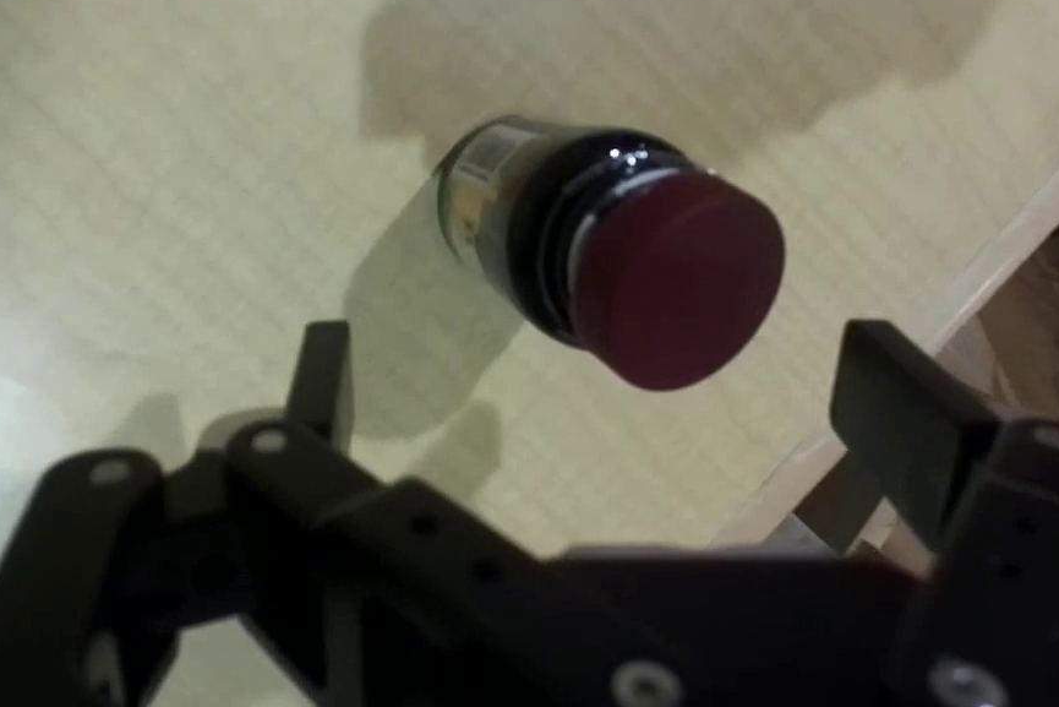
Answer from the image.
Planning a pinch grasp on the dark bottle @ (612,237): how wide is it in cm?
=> 4.4 cm
